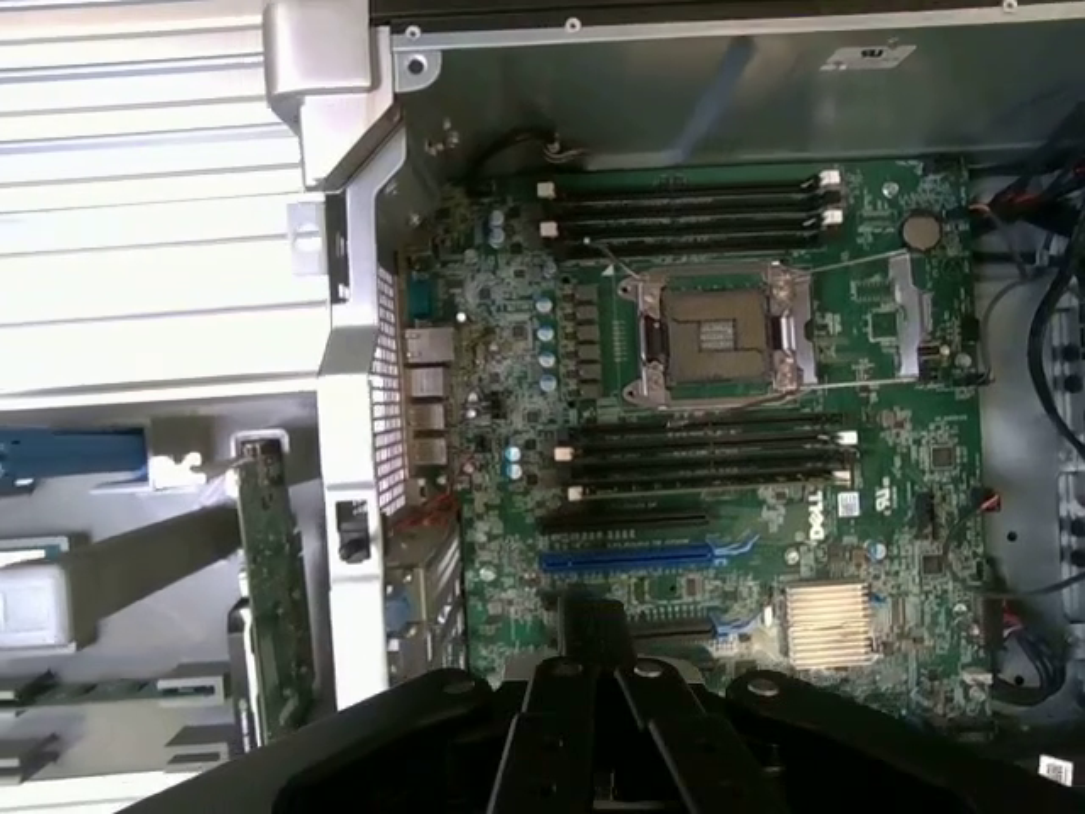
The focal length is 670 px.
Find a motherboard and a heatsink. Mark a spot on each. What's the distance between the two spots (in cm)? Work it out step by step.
Motherboard: at (882, 424), depth ≈ 35.6 cm
Heatsink: at (833, 624), depth ≈ 35.2 cm
Offset in the image plane ≈ 11.0 cm
Depth offset = 35.6 − 35.2 = 0.4 cm
Total distance = √(offset in the image plane² + depth offset²) = √(11.0² + 0.4²) = 11.0 cm
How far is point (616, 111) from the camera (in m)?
0.288
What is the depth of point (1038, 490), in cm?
36.8
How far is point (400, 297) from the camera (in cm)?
33.4
